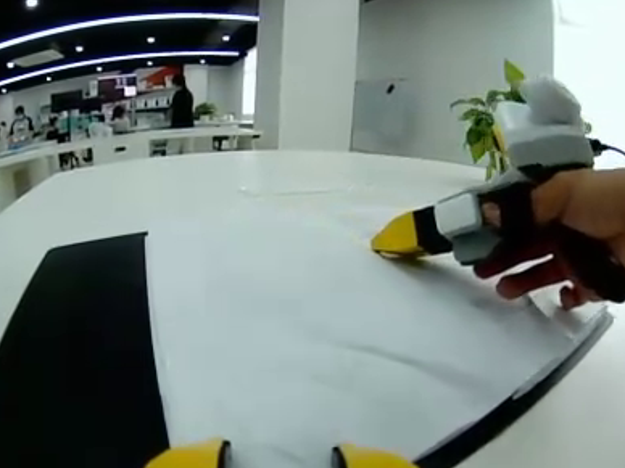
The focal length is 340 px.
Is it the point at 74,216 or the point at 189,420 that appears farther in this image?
the point at 74,216

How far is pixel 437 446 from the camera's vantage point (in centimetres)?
11.5

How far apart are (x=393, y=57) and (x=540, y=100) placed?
3.746m

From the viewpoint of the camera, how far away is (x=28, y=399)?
10.8 cm

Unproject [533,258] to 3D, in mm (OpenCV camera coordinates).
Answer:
(162, 10, 210)

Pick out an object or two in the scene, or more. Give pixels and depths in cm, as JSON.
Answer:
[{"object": "blank page", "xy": [295, 325], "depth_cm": 18.6}]

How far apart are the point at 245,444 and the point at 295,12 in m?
3.084

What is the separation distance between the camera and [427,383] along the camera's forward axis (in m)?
0.145

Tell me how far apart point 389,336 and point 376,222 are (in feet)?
0.642

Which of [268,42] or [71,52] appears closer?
[268,42]

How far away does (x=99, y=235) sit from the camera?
0.316m

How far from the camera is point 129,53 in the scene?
533.5 cm

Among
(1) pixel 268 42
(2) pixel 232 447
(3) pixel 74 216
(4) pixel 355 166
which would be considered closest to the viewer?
(2) pixel 232 447

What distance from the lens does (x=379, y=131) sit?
3.520 metres

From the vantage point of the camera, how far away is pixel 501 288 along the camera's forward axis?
0.223 metres

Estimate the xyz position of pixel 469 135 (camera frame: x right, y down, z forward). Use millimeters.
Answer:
(454, -299, 885)

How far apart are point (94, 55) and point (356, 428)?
24.361 ft

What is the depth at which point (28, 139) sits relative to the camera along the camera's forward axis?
3.866 meters
